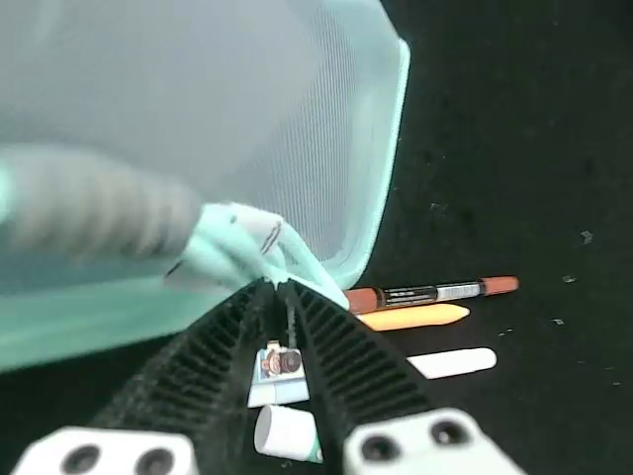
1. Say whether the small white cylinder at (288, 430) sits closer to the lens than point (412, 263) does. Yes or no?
yes
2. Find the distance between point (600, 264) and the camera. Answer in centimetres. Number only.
30.8
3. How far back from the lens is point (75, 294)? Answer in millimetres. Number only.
176
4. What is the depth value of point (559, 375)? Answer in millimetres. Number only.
280
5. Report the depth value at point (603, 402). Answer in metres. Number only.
0.292
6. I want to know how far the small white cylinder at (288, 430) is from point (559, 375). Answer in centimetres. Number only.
18.3
